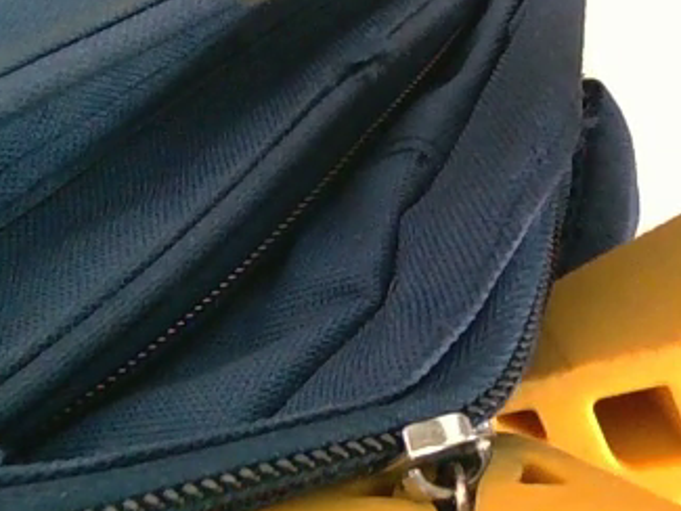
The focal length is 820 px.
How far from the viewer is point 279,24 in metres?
0.144

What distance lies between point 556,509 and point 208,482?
32mm

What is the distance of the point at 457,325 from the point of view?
0.093 metres

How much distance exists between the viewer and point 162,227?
121 mm

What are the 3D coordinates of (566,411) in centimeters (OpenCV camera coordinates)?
(2.8, 1.9, 9.9)

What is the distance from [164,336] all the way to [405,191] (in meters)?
0.040

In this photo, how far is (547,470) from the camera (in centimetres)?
8.2

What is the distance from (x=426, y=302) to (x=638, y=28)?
33.2cm

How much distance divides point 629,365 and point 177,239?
0.211ft

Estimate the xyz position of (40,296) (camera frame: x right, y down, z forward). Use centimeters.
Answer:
(-3.9, 0.5, 11.5)

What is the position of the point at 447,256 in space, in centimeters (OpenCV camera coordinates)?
(1.4, 0.0, 10.3)

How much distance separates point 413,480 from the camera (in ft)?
0.269

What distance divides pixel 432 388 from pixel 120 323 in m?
0.047

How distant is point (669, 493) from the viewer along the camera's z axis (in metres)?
0.098

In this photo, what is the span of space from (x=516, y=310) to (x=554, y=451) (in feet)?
0.058

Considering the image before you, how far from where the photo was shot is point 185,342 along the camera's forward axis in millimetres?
121

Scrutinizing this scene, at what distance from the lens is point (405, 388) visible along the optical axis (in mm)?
87

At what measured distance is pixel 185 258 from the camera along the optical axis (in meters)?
0.119
